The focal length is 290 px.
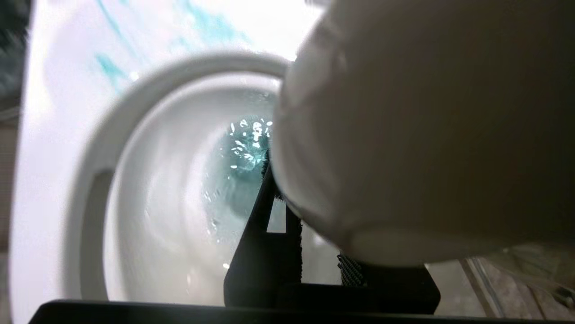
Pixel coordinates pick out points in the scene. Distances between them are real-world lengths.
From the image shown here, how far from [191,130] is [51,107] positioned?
5.68 inches

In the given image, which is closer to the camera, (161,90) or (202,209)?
(161,90)

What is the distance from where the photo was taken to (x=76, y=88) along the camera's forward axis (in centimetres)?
23.7

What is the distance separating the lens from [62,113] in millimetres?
238

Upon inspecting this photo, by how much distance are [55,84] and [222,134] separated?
19.7cm

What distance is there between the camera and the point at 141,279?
0.336 meters

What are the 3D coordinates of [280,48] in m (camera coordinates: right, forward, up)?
(-0.007, 0.242, 0.095)

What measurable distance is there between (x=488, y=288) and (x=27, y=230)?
2.750 feet

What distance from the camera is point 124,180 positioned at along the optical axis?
1.027 feet

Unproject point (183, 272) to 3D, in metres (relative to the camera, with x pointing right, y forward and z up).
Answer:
(-0.138, 0.378, -0.144)

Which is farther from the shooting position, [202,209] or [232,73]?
[202,209]

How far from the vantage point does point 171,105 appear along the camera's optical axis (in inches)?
12.35

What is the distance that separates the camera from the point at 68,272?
0.252 meters

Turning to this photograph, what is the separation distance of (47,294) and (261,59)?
0.896 feet

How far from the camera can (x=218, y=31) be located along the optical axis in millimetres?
237

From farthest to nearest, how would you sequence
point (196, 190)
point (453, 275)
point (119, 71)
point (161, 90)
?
point (453, 275)
point (196, 190)
point (161, 90)
point (119, 71)

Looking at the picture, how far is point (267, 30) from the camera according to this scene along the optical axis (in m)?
0.239
